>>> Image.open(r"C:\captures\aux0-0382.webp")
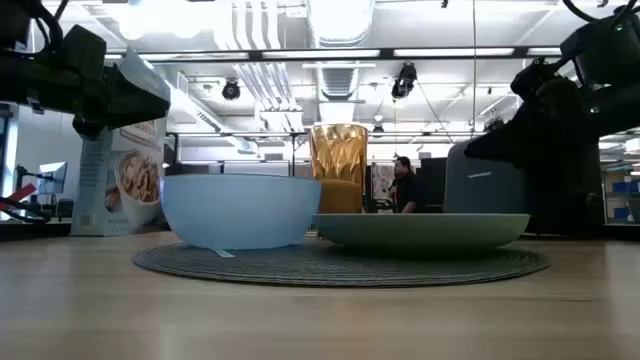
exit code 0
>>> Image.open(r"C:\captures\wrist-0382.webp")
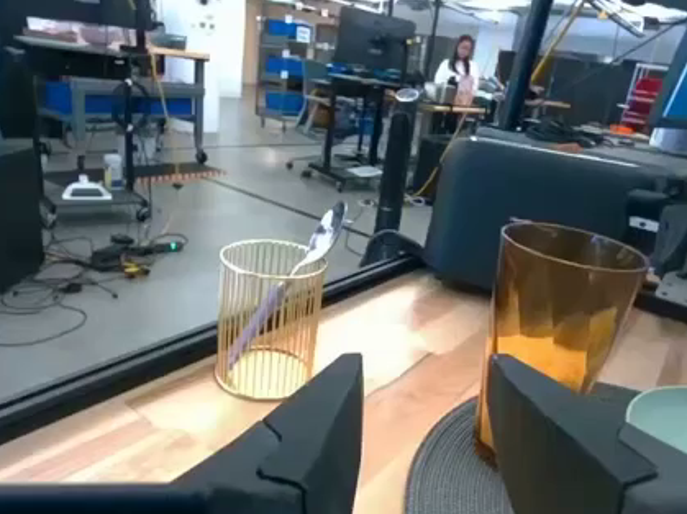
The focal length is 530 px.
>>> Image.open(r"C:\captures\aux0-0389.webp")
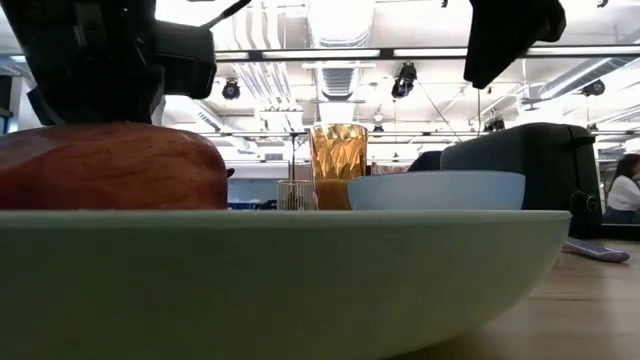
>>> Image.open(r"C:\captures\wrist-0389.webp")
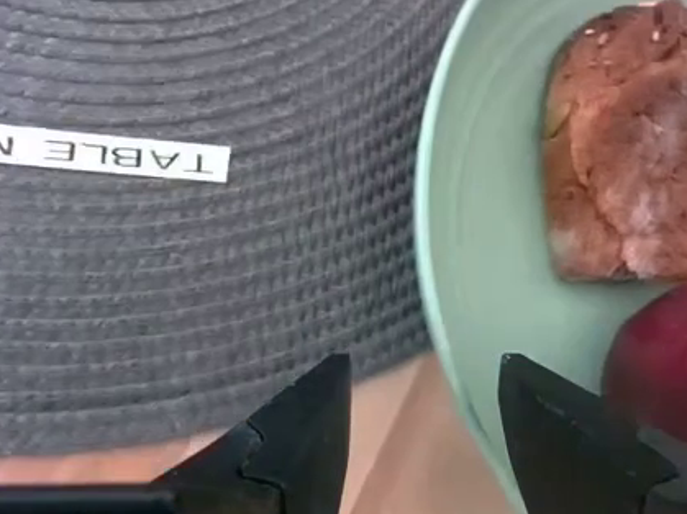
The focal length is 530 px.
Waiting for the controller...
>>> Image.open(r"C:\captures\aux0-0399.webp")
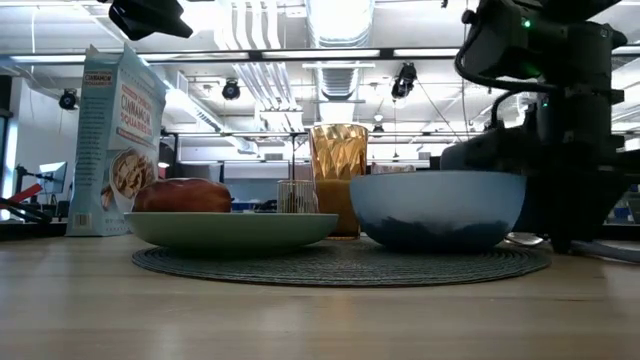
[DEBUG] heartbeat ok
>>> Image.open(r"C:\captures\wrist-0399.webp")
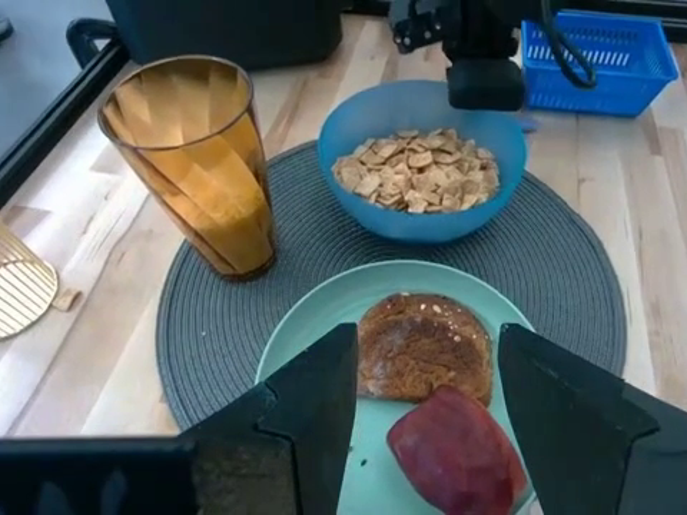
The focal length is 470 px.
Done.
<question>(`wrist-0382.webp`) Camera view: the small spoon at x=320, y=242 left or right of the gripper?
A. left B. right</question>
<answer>A</answer>
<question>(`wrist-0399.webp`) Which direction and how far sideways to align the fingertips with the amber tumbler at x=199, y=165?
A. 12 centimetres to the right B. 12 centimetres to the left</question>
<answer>B</answer>
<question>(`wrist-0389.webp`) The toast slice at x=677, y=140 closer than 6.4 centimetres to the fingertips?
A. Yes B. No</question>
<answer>B</answer>
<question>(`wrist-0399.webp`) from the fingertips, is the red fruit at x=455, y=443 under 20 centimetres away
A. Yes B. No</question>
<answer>A</answer>
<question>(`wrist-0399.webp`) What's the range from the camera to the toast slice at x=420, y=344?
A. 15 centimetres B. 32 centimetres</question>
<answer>B</answer>
